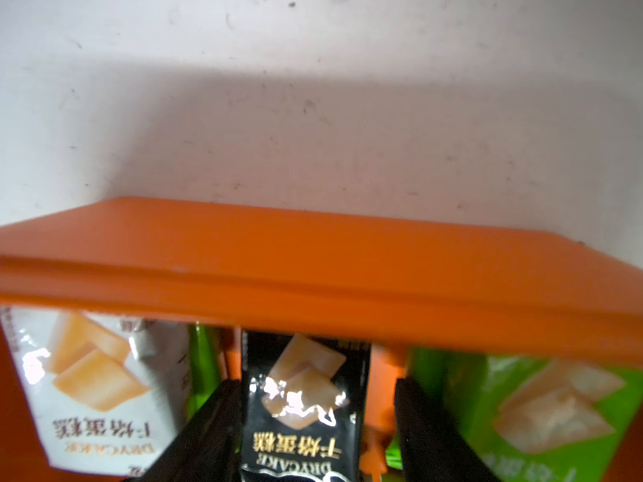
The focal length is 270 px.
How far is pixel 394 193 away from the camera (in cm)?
9.0

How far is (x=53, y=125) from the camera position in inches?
3.43

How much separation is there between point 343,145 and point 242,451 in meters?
0.100

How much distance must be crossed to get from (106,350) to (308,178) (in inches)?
2.89

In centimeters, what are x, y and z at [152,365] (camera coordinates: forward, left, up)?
(7.5, 4.7, -3.3)

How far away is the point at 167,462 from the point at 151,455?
3.8cm

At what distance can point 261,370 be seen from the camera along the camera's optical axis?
8.6 centimetres

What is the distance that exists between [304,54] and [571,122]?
8.2cm

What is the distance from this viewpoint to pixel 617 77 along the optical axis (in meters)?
0.078

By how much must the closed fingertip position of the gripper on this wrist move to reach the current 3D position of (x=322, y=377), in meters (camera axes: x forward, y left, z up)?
(-0.010, -0.002, 0.010)

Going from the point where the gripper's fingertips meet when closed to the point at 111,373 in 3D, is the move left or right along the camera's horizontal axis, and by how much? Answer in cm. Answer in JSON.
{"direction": "left", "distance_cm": 5.7}

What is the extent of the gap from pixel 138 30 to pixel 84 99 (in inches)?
1.10

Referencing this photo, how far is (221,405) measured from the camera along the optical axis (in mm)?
79

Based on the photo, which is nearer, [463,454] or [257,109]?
[463,454]

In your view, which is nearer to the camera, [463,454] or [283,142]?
[463,454]

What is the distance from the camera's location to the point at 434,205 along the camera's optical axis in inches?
3.58

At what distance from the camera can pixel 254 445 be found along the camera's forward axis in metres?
0.090

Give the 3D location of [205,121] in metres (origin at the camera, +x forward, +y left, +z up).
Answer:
(0.085, 0.037, 0.036)

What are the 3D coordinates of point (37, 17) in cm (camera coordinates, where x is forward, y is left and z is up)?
(7.8, 8.5, 6.2)

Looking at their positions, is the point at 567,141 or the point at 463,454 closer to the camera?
the point at 463,454

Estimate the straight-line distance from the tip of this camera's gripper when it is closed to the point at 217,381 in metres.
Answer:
0.037

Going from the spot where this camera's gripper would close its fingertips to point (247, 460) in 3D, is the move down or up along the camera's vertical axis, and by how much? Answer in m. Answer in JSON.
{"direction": "down", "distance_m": 0.020}

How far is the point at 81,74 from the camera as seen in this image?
3.23 inches

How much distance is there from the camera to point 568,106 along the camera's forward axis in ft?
0.265

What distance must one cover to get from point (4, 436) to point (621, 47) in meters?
0.198
